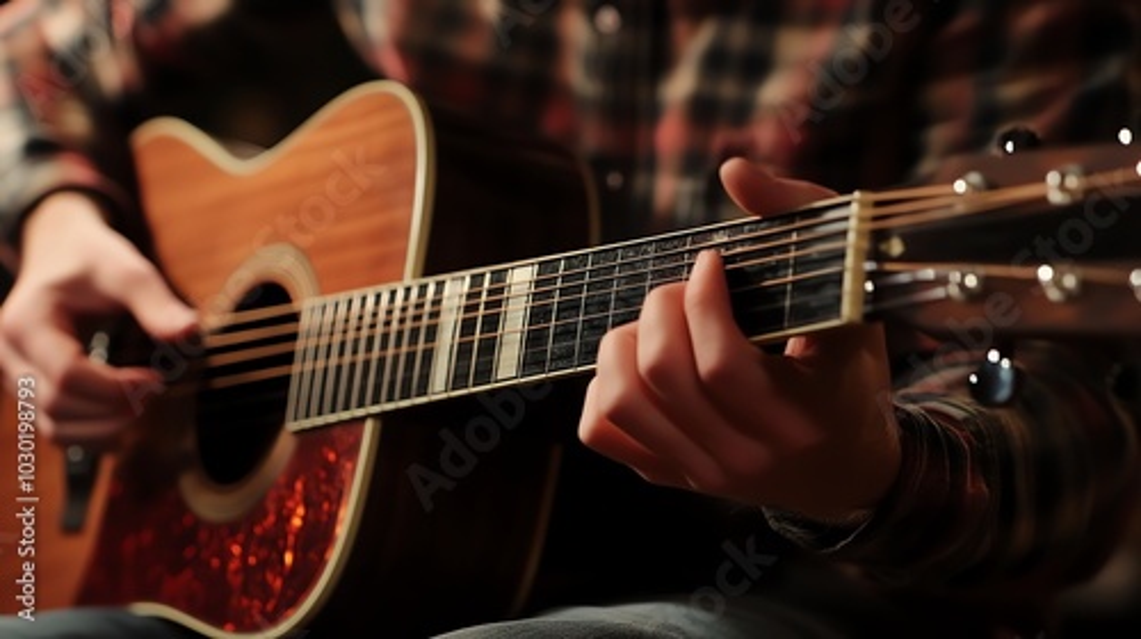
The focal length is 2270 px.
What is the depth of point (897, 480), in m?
0.997
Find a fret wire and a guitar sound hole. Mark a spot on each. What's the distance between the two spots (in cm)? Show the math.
Fret wire: at (350, 354), depth ≈ 115.8 cm
Guitar sound hole: at (247, 384), depth ≈ 123.8 cm
Difference in the image plane ≈ 6.6 cm
Depth difference = 123.8 − 115.8 = 8.0 cm
Distance = √(difference in the image plane² + depth difference²) = √(6.6² + 8.0²) = 10.4 cm
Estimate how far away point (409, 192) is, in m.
1.165
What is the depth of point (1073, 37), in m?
1.165
